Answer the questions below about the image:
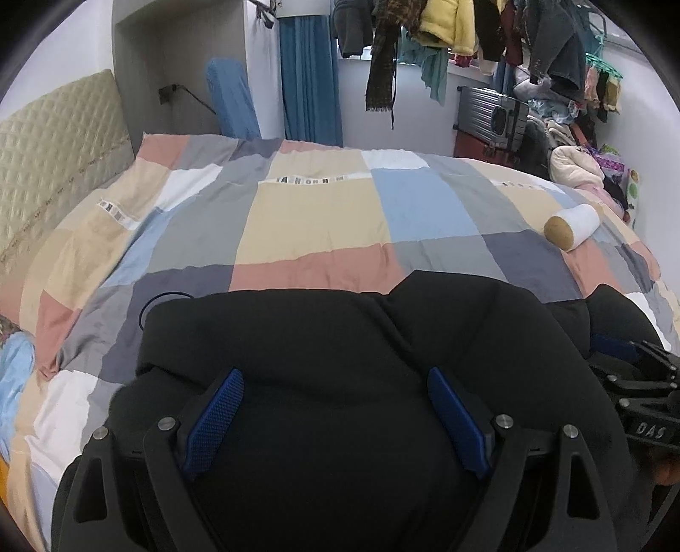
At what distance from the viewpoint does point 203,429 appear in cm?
7.0

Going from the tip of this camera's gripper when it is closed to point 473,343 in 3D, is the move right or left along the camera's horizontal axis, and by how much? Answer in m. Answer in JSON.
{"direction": "right", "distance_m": 0.066}

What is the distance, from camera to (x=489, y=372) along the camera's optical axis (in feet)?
0.332

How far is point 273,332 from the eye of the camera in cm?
12.0

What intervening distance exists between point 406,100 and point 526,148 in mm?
993

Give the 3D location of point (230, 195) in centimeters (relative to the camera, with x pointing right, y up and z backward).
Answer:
(-21.8, 20.8, -48.1)

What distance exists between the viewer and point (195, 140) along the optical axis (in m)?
0.613

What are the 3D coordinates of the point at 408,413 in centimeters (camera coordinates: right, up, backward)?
(3.0, -4.9, -9.8)

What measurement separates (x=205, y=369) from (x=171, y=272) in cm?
30.3

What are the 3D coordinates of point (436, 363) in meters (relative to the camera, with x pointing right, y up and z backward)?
(0.046, -0.031, -0.111)

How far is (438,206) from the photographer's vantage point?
45.2 cm

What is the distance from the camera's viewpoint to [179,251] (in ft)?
1.211

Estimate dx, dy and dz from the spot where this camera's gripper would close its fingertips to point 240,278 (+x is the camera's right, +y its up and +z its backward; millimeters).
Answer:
(-130, 58, -208)

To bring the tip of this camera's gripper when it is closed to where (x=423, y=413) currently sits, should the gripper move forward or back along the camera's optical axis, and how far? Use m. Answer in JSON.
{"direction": "back", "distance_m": 0.034}

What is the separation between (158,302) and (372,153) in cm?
63.4

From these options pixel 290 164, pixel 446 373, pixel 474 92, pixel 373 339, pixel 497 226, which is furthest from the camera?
pixel 474 92

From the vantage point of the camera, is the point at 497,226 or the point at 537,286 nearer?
the point at 537,286

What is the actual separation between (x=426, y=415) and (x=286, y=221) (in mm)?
389

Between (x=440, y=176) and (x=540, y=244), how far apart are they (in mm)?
285

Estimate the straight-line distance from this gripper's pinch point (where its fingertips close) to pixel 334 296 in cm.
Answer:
3.5

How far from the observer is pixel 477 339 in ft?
0.369

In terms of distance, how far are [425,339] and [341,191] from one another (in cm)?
43.6

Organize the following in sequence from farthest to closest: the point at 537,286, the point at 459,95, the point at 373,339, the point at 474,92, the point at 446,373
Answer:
the point at 459,95 → the point at 474,92 → the point at 537,286 → the point at 373,339 → the point at 446,373

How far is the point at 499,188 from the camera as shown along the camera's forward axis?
1.748 feet

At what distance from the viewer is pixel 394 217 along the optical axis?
1.411ft

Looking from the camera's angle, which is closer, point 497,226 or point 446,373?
point 446,373

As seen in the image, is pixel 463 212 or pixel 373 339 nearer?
pixel 373 339
